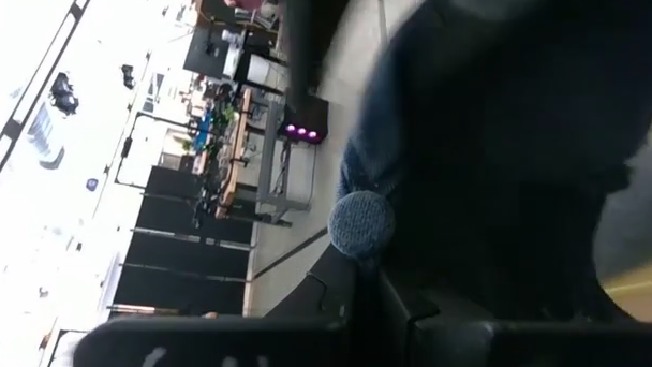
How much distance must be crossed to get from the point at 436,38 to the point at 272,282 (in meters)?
4.28

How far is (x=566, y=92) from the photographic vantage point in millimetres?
118

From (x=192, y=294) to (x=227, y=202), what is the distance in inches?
61.40

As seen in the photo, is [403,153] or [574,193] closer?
[403,153]

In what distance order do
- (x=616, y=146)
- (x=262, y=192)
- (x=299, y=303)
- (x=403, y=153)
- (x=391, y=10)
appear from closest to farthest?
(x=299, y=303) → (x=403, y=153) → (x=616, y=146) → (x=391, y=10) → (x=262, y=192)

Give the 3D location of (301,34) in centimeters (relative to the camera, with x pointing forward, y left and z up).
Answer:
(11.2, 0.8, 4.7)

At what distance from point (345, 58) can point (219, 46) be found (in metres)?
1.54

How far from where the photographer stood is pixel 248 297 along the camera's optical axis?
4.55 m

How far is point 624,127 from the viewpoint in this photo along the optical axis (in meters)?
0.12

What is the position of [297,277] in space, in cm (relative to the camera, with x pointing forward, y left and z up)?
(349.5, 28.4, -94.8)

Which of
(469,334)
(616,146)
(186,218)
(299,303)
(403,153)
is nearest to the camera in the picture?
(469,334)

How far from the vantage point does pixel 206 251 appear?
4.53m

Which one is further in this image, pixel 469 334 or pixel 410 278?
pixel 410 278

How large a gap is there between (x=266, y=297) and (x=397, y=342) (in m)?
4.48

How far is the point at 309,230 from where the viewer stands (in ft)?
11.47

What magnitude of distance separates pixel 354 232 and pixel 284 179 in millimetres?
3768

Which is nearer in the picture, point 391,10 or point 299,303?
point 299,303

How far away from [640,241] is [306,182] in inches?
140.32

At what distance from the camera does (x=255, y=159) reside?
12.207ft

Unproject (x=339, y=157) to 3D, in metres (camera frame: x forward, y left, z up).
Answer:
(3.260, -0.128, 0.243)

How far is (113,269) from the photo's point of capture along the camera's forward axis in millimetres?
3855

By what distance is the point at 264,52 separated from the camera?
13.820 feet

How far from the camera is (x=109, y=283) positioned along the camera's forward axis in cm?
381.8
